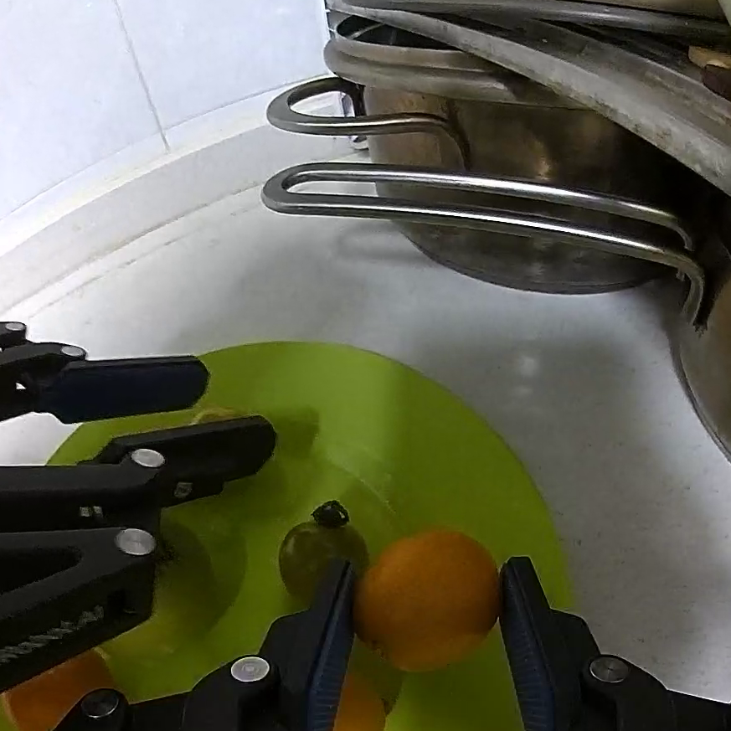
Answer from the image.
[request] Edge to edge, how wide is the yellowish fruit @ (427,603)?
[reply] about 2.9 centimetres
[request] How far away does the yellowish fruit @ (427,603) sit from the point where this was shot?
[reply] about 10.1 centimetres
